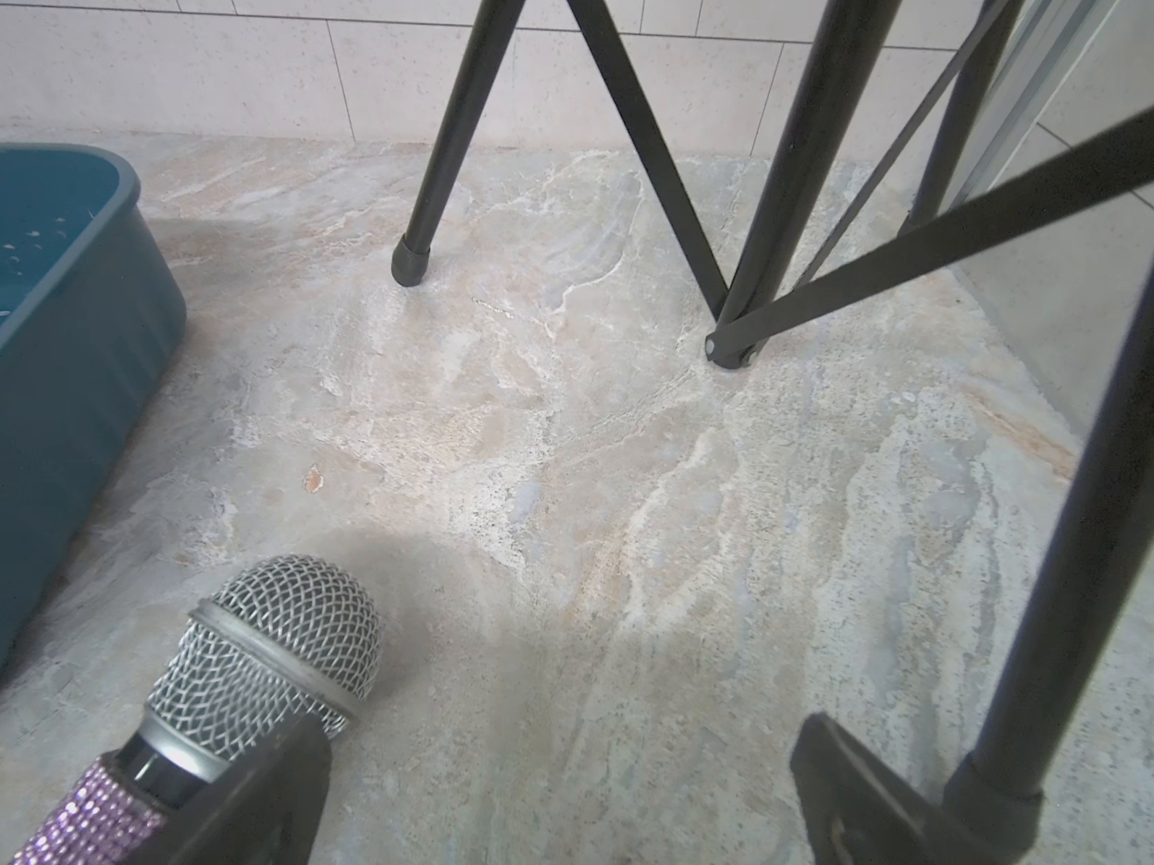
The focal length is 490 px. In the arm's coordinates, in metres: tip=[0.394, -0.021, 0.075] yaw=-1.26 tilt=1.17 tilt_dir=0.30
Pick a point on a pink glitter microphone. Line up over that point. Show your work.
Pink glitter microphone: pixel (279, 643)
Going straight down, the gripper lands at: (555, 785)
Error right in the image ≈ -0.066 m
Error up in the image ≈ 0.019 m
Image right, in the arm's axes = (cos(yaw), sin(yaw)) = (cos(-1.26), sin(-1.26)) = (0.306, -0.952)
Image up, in the arm's axes = (-sin(yaw), cos(yaw)) = (0.952, 0.306)
Move = error right * image right + error up * image up = -0.066 * (0.306, -0.952) + 0.019 * (0.952, 0.306) = (-0.002, 0.069) m
Goal = tip + move = (0.394, -0.021) + (-0.002, 0.069) = (0.392, 0.048) m
Distance to move = sqrt((-0.002)^2 + 0.069^2) = 0.069 m
Lined up before moving (within 0.02 m)? 0.069 >= 0.02, so no
